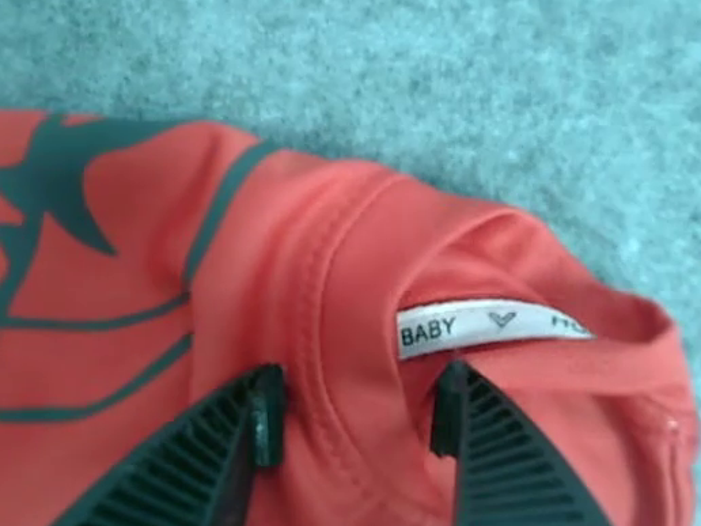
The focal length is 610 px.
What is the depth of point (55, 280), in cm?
13.1
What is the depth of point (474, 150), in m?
0.142
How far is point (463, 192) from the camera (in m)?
0.141
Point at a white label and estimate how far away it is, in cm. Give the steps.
Location: (511, 324)
Edge pixels: (397, 334), (565, 314)
Apparent size = √((565 - 397)² + (334 - 314)²) = 169 px
True size ≈ 3.4 cm
Distance = focal length · true size / apparent size = 610 · 3.4 / 169 = 12.3 cm
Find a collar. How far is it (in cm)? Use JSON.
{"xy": [457, 269], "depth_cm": 12.5}
